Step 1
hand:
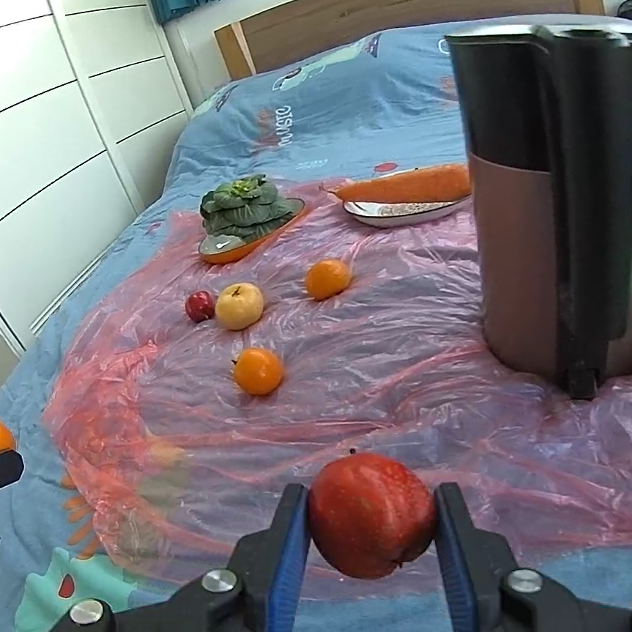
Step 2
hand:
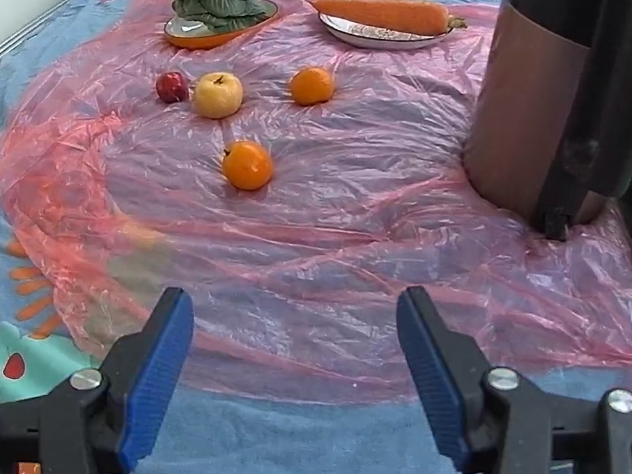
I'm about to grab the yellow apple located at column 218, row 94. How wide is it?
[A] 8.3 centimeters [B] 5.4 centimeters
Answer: B
